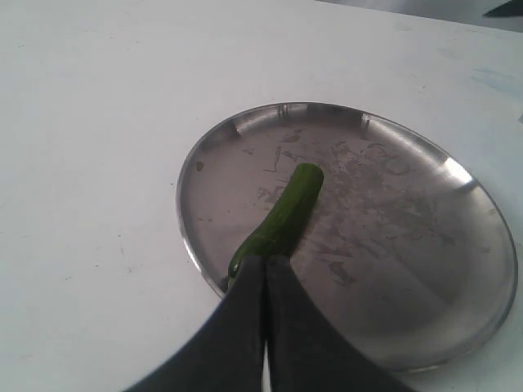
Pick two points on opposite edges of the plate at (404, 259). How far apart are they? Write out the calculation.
Real size ≈ 25.4 cm
Edges: (189, 155), (512, 300)
Size in pixels = √((512 − 189)² + (300 − 155)²) = 354 px
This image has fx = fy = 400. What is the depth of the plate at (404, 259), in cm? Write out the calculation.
Distance from the camera = focal length × real size ÷ size in pixels = 400 × 25.4 ÷ 354 = 28.7 cm
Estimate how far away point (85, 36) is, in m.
0.468
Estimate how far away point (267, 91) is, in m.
0.437
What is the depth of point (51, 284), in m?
0.236
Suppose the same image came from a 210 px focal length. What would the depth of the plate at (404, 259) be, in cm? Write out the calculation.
Distance from the camera = focal length × real size ÷ size in pixels = 210 × 25.4 ÷ 354 = 15.1 cm
